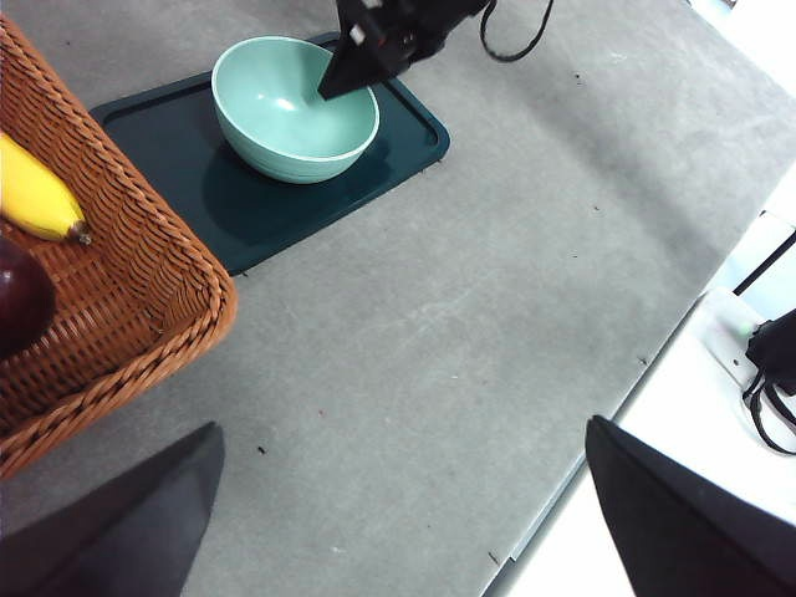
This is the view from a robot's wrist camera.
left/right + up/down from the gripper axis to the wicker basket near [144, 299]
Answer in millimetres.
Left 161 millimetres, then down 50 millimetres
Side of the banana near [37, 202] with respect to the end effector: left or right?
Left
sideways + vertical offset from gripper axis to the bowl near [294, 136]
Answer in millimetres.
Left 94 millimetres, then up 34 millimetres
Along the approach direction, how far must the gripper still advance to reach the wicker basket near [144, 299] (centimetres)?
21.9 centimetres
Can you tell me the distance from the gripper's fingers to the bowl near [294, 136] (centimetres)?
39.0 centimetres
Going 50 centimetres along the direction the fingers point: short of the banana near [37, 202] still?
No
